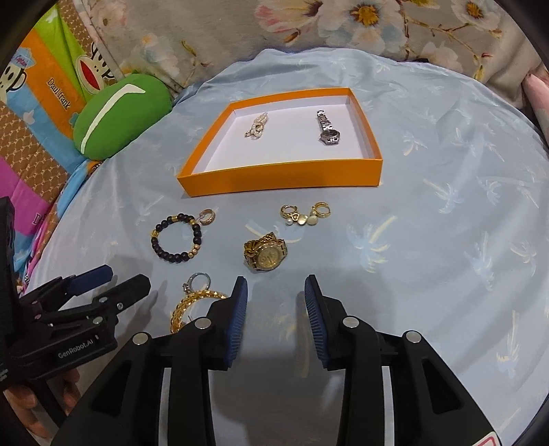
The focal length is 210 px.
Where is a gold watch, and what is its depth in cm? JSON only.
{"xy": [264, 254], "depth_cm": 15.1}
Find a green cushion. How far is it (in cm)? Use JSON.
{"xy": [123, 110], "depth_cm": 43.0}
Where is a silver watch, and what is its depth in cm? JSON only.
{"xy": [330, 135], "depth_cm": 23.0}
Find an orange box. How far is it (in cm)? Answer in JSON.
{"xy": [233, 154], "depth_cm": 26.5}
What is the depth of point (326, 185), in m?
0.191
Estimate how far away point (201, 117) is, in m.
0.382
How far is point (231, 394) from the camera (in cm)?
10.8
